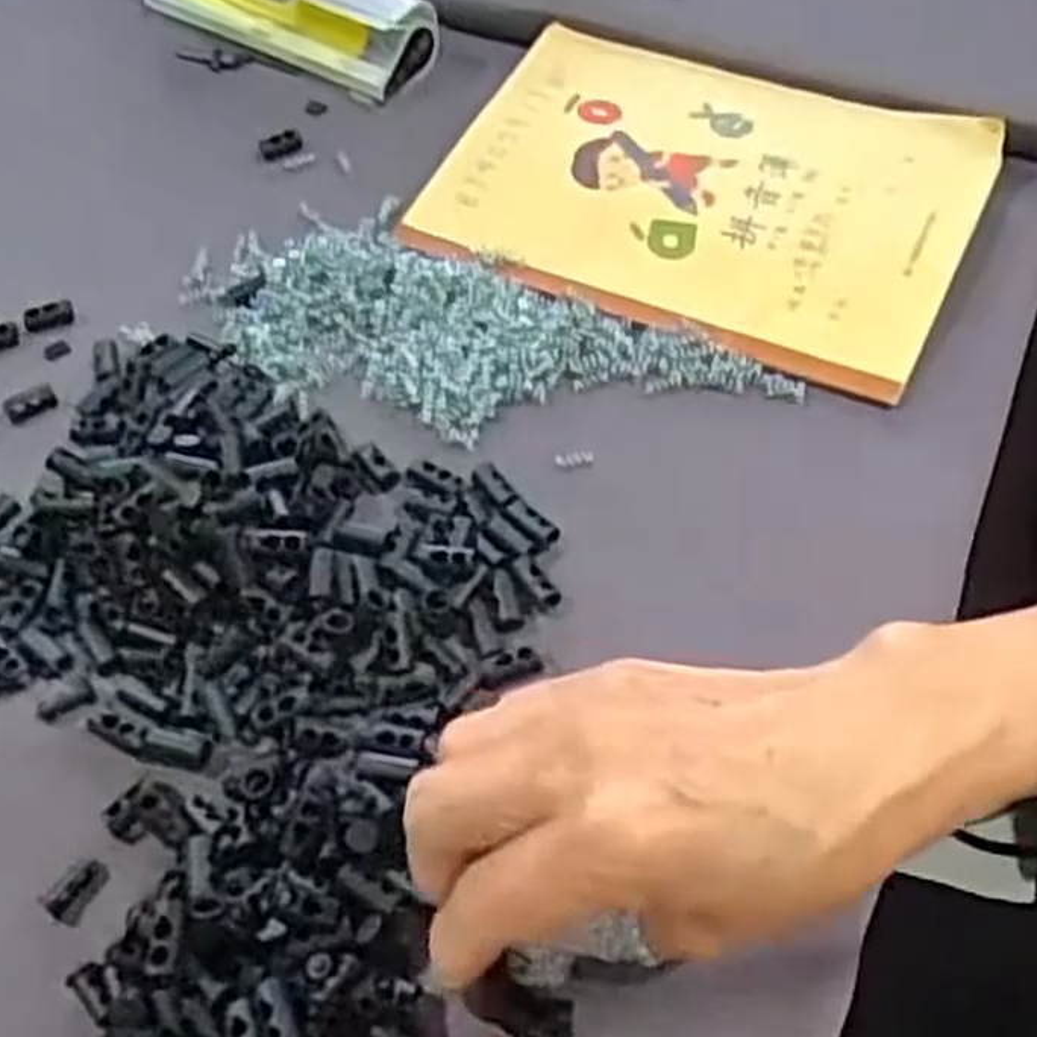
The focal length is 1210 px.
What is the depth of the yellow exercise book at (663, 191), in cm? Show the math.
Opposite edges: (482, 107), (958, 272)
Physical size ≈ 20.1 cm
Apparent size = √((958 - 482)² + (272 - 107)²) = 504 px
Distance from the camera = focal length · physical size / apparent size = 1210 · 20.1 / 504 = 48.3 cm
